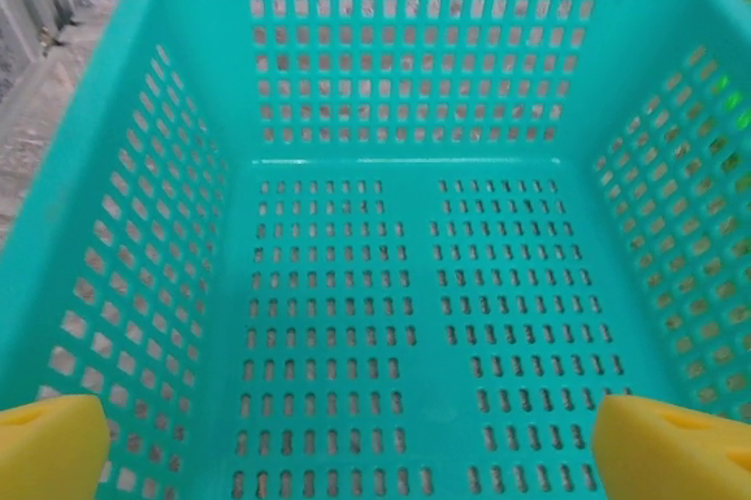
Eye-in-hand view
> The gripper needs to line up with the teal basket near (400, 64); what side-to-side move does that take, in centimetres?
2.6 centimetres right.
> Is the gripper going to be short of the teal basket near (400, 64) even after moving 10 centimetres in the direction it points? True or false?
True.
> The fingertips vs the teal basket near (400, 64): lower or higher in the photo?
Lower.
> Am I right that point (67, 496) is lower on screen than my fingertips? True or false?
True.
